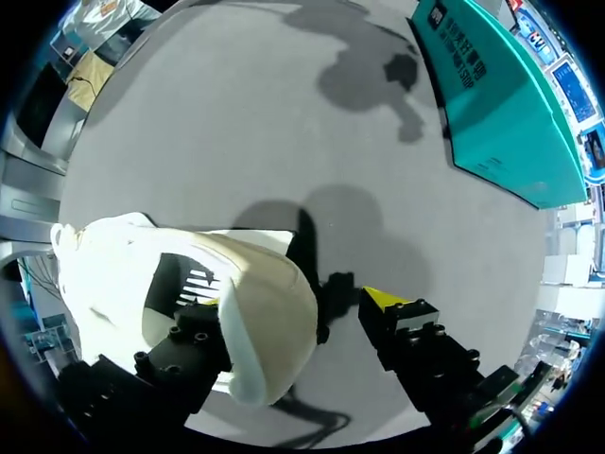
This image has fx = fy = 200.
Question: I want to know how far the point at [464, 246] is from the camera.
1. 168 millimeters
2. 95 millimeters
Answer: 1.

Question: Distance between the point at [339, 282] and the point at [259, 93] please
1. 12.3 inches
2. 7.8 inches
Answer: 2.

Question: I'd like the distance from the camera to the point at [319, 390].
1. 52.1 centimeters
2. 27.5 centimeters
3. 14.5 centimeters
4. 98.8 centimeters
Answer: 3.

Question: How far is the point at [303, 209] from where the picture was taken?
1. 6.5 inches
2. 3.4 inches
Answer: 1.

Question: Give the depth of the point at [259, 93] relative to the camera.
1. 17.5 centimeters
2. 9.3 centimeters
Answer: 1.

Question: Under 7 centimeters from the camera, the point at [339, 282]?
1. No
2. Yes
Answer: 1.

